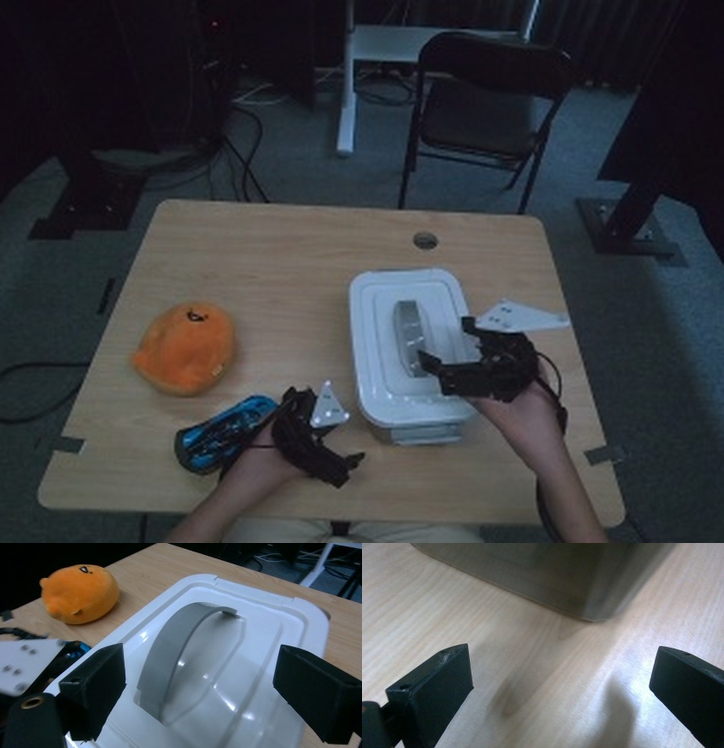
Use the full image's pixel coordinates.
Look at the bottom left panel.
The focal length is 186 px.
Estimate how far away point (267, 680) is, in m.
0.146
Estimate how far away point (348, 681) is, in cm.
6.3
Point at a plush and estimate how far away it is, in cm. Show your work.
Location: (79, 594)
Edges: (45, 605), (116, 582)
Apparent size = sqrt((116 - 45)^2 + (605 - 582)^2) = 75 px
True size ≈ 14.0 cm
Distance = focal length * true size / apparent size = 186 * 14.0 / 75 = 34.7 cm
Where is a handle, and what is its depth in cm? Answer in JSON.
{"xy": [166, 650], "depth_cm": 12.5}
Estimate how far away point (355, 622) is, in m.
0.347
